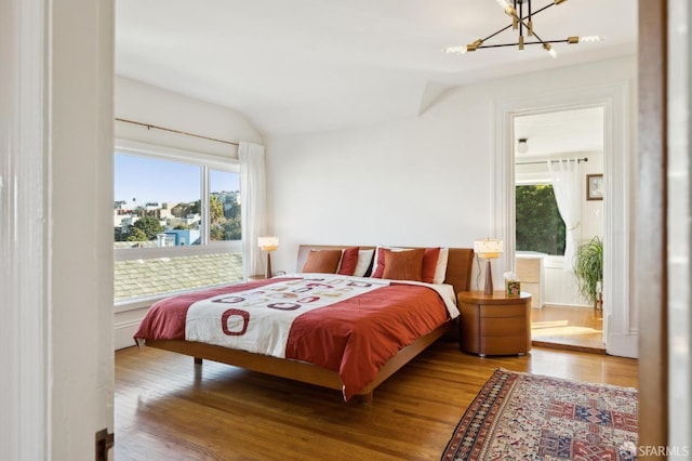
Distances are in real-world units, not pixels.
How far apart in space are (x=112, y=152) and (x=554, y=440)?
8.51 ft

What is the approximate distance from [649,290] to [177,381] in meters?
3.54

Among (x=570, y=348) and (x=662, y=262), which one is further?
(x=570, y=348)

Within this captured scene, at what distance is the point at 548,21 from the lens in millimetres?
3205

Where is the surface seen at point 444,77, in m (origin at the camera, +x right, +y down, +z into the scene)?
(1.05, -1.63, 4.40)

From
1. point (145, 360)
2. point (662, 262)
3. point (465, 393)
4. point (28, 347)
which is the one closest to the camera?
point (662, 262)

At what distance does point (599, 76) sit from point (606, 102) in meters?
0.26

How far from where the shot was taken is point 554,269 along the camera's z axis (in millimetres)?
6215

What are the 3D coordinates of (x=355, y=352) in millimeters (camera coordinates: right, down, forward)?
(56, 748, 2543)

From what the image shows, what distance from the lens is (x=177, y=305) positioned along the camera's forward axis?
3.32 meters

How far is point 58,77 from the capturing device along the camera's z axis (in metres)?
0.66

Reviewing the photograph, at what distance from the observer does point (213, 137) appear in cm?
530

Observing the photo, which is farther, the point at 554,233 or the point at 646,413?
the point at 554,233

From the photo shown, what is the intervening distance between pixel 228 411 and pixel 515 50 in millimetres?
3797

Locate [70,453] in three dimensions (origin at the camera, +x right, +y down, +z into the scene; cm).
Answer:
(-46, 37, 69)

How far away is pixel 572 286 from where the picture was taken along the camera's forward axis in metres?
6.07

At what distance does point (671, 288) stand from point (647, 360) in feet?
0.26

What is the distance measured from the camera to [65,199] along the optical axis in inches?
26.7

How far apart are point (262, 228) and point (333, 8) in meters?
3.52

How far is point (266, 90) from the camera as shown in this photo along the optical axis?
15.6 ft

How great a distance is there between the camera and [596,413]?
2.63 meters

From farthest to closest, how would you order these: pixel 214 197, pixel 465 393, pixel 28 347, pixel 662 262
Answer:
pixel 214 197
pixel 465 393
pixel 28 347
pixel 662 262

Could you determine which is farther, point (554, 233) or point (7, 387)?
point (554, 233)
